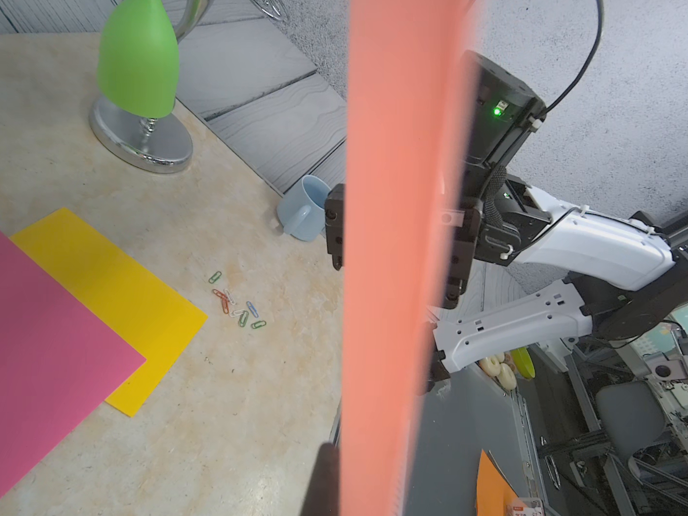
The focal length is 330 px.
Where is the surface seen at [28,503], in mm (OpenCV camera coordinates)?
(-251, 181, 243)

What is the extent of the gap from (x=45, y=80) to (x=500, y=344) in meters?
0.739

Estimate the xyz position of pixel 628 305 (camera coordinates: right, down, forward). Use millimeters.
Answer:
(328, 51, 389)

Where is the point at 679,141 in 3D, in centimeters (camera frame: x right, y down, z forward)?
(56.6, -18.5, 58.2)

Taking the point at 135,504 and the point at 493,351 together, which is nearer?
the point at 135,504

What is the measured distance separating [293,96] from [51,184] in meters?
0.444

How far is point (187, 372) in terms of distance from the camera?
1.238 feet

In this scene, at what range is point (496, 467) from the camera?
69.5 centimetres

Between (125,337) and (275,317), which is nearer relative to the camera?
(125,337)

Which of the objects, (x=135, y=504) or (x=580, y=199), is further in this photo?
(x=580, y=199)

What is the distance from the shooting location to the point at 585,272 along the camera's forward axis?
1.199 ft

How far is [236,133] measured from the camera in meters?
0.735

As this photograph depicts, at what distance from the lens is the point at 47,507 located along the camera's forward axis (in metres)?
0.248

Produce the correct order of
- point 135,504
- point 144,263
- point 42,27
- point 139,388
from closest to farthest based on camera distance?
point 135,504 < point 139,388 < point 144,263 < point 42,27

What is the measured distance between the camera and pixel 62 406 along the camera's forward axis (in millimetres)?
286

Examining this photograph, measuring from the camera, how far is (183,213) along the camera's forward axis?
50.1 cm

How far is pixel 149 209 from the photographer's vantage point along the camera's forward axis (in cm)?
46.2

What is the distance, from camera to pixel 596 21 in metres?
0.528

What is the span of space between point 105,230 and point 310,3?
49.7 centimetres

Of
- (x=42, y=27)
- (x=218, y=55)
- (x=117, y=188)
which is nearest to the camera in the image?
(x=117, y=188)

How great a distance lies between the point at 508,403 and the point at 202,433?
0.825 metres

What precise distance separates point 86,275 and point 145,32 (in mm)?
252

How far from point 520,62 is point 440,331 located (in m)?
0.445
